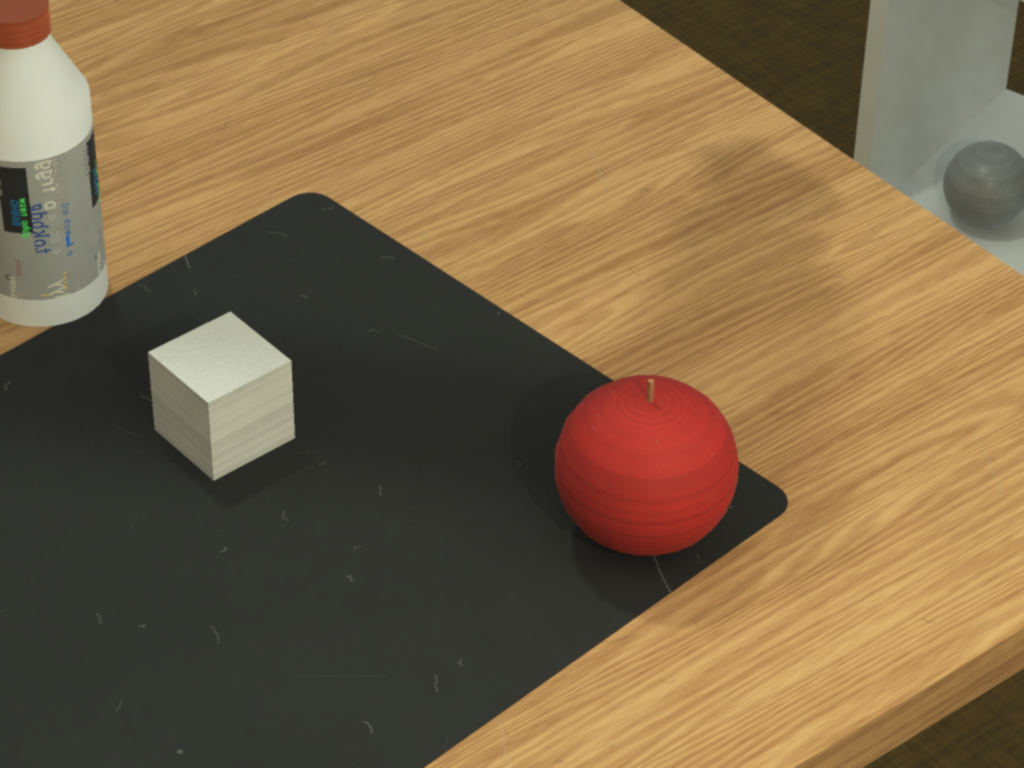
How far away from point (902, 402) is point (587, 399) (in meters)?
0.17

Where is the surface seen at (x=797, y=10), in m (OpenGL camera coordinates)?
(0.271, 0.354, -2.768)

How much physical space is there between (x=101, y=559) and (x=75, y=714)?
8.6 centimetres

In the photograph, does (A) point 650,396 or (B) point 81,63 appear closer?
(A) point 650,396

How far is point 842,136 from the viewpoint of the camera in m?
2.61

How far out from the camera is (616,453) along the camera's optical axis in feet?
3.75

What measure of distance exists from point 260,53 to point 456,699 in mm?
458

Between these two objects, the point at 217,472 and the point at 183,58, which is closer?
the point at 217,472

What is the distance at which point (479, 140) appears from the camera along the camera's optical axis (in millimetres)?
1407

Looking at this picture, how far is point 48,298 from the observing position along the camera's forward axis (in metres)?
1.28

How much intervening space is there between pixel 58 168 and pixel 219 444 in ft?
0.47

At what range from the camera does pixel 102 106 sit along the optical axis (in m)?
1.43

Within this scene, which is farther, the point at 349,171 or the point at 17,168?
the point at 349,171

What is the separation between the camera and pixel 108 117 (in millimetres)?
1418

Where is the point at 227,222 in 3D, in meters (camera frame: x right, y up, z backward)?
(-0.132, 0.075, -1.354)

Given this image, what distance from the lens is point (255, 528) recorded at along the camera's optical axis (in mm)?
1194

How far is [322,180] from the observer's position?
138.1 centimetres
